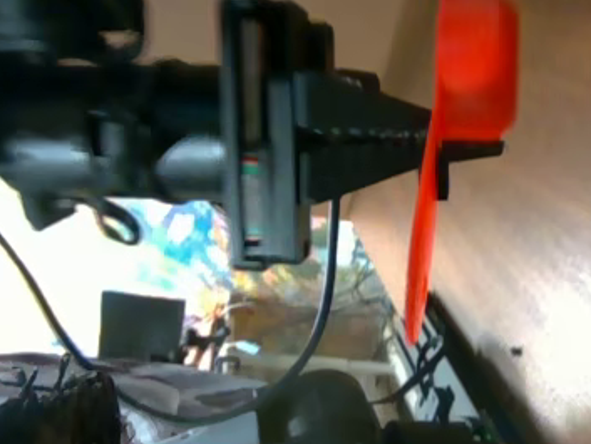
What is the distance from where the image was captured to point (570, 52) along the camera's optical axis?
1.160 feet

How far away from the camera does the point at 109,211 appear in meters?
0.26

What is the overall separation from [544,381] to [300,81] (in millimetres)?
264

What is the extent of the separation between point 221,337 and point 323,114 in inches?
97.23

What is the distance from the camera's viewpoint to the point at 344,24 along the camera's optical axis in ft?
2.51

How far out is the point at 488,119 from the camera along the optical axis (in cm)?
18.4

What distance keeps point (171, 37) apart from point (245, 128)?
2.030ft

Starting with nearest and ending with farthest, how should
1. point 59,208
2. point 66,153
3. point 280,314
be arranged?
point 66,153, point 59,208, point 280,314

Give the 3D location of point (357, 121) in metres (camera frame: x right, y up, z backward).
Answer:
(0.023, 0.036, -0.192)

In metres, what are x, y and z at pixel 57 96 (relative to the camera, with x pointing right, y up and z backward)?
(-0.090, 0.049, -0.226)

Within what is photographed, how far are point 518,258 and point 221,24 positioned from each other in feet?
0.94

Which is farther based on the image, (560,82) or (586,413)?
(560,82)

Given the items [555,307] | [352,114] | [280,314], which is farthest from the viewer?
[280,314]

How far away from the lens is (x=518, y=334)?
0.37 m

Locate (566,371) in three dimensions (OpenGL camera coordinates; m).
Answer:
(0.167, -0.093, -0.315)

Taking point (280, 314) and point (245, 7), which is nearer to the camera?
point (245, 7)

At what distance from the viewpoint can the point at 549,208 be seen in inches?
13.94

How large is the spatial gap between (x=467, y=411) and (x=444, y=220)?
0.20 meters

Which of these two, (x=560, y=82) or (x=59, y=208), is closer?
(x=59, y=208)

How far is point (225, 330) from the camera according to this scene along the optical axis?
2.59 metres

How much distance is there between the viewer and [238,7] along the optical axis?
7.53 inches

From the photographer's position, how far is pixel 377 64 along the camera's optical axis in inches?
31.11
